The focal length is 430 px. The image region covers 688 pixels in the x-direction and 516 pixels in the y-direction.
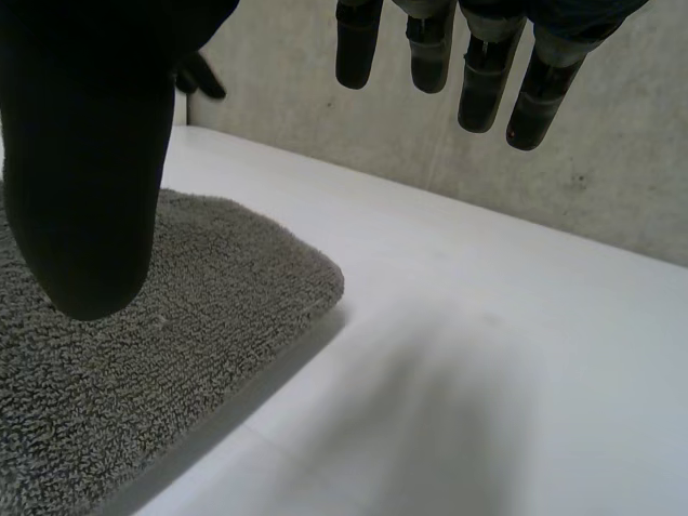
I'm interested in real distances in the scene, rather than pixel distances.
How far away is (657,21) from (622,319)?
14.18 inches

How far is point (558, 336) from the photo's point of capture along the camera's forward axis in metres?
0.359

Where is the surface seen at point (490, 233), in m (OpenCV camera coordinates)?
(0.192, -0.033, 0.560)

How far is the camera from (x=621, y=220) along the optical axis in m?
0.567

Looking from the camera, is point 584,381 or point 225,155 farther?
point 225,155

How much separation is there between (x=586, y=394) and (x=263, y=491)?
0.754 ft

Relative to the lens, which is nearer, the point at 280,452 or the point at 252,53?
the point at 280,452

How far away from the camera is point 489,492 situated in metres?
0.222

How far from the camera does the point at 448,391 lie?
0.284 m

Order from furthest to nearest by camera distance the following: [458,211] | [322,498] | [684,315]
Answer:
[458,211] → [684,315] → [322,498]

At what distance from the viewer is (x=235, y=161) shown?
71.3cm

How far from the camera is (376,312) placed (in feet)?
1.160

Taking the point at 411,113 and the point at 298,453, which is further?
the point at 411,113

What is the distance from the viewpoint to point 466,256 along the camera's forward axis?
0.479m

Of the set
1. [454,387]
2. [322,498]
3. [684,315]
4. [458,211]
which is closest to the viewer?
[322,498]

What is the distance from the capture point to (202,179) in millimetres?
609

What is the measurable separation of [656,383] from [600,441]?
9.6 centimetres

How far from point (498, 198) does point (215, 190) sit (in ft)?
1.351

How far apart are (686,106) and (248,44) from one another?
2.296 ft

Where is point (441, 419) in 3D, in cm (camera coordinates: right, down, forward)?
(6.0, 9.9, 26.2)

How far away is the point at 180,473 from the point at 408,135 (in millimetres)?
599

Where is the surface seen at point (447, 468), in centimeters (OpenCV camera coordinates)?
(5.6, 11.5, 23.2)

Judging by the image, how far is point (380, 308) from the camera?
0.359 metres
